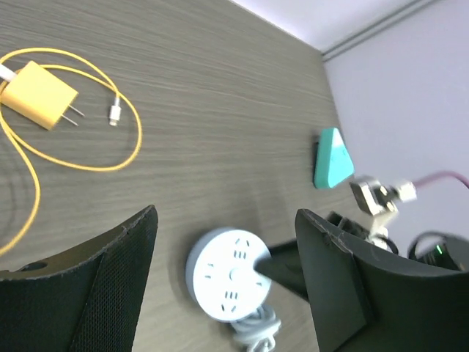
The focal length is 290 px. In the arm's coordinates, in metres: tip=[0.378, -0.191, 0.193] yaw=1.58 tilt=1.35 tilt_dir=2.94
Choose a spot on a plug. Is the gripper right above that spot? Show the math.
Plug: pixel (37, 94)
Spot straight below the gripper: (98, 250)
Error right in the picture ≈ -0.083 m
Error up in the picture ≈ 0.117 m
Picture right, in the arm's axes = (cos(yaw), sin(yaw)) = (cos(1.58), sin(1.58)) = (-0.009, 1.000)
Picture up, in the arm's axes = (-sin(yaw), cos(yaw)) = (-1.000, -0.009)
Move = error right · picture right + error up · picture up = -0.083 · (-0.009, 1.000) + 0.117 · (-1.000, -0.009) = (-0.116, -0.084) m
Goal = tip + move = (0.378, -0.191) + (-0.116, -0.084) = (0.262, -0.275) m
Length of the move = √((-0.116)² + (-0.084)²) = 0.143 m
Lined up (within 0.02 m)? 0.143 ≥ 0.02, so no
